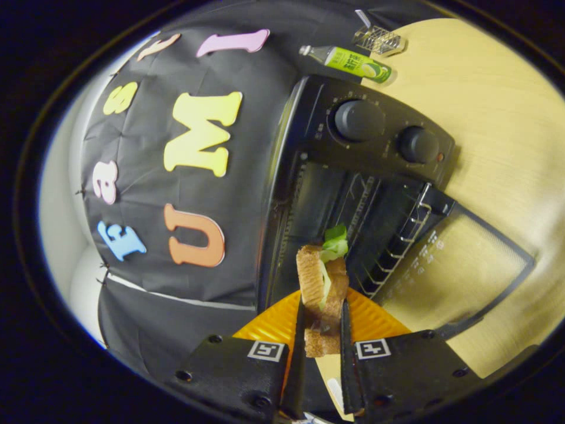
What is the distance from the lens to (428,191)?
145 millimetres

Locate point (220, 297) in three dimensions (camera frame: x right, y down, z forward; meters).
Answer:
(-0.355, 0.504, 0.875)

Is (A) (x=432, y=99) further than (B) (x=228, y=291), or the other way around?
(B) (x=228, y=291)

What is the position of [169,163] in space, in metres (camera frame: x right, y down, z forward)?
(-0.482, -0.225, 0.658)

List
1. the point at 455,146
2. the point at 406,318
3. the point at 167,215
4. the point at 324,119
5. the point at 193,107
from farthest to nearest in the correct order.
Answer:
1. the point at 167,215
2. the point at 193,107
3. the point at 406,318
4. the point at 455,146
5. the point at 324,119

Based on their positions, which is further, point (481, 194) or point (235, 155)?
point (235, 155)

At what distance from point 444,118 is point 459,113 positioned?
0.029 metres

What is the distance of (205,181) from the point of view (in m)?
0.694

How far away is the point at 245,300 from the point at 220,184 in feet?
2.162

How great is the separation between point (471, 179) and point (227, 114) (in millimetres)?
739

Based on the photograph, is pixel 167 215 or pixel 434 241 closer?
pixel 434 241

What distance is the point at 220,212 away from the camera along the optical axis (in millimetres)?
731

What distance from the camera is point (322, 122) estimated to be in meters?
0.106

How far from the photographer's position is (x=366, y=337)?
0.062 meters

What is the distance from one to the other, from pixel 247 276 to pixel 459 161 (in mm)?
872

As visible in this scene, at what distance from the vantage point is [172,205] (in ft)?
2.366

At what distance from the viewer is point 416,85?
7.59 inches

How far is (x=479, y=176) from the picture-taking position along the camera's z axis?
0.372ft

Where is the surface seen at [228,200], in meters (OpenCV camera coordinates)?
(-0.213, -0.050, 0.715)

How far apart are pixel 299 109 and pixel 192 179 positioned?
700mm

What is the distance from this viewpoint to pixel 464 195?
0.445ft

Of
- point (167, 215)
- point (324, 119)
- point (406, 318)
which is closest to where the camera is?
point (324, 119)

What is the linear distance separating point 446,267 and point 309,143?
8.38 inches
